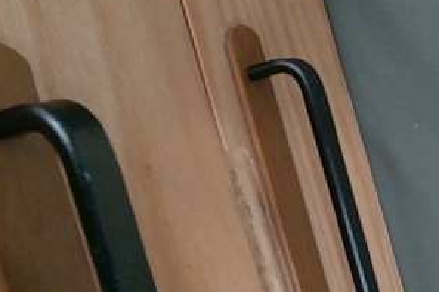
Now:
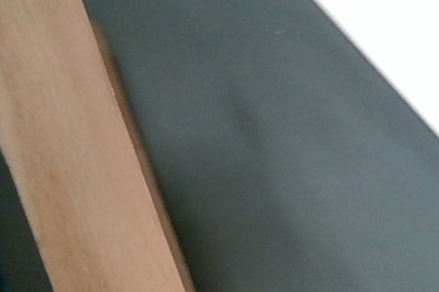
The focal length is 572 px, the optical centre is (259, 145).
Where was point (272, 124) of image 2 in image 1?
out of view
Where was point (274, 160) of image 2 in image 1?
out of view
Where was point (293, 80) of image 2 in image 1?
out of view
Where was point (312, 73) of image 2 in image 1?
out of view
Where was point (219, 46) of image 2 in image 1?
out of view
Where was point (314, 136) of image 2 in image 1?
out of view
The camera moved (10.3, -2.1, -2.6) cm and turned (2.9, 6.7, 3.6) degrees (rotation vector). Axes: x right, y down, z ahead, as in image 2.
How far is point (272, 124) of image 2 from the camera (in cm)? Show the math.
In image 1: out of view, so can't triangulate
Estimated depth ≈ 39.0 cm
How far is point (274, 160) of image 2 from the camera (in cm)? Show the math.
In image 1: out of view, so can't triangulate
Estimated depth ≈ 39.5 cm
